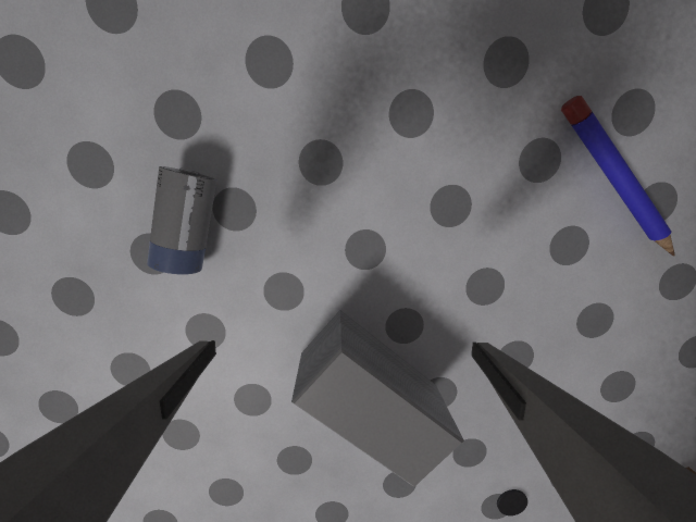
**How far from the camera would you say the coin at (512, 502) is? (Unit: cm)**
22.8cm

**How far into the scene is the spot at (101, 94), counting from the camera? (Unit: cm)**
15.8cm

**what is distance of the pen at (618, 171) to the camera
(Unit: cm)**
16.8cm

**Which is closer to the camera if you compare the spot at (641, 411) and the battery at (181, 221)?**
the battery at (181, 221)

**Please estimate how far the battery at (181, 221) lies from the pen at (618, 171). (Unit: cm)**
22.9cm

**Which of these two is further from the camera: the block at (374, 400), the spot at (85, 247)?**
the spot at (85, 247)

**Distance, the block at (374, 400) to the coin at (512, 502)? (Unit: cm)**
17.3cm

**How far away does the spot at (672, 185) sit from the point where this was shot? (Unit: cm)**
18.0cm

